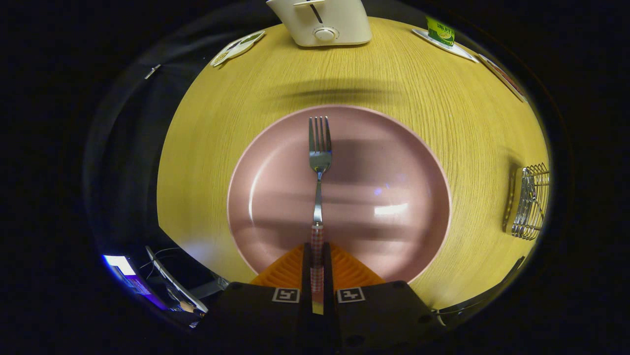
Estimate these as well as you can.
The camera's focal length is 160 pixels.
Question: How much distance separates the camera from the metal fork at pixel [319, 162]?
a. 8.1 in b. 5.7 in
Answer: b

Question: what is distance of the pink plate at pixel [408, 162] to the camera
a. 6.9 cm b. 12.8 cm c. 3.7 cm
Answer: b

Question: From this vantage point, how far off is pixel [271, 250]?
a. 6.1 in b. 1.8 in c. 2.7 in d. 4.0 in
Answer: a

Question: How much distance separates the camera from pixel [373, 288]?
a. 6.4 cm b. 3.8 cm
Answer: a

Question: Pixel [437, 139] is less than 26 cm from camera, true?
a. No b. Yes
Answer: b

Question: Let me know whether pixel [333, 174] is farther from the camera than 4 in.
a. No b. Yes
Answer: b

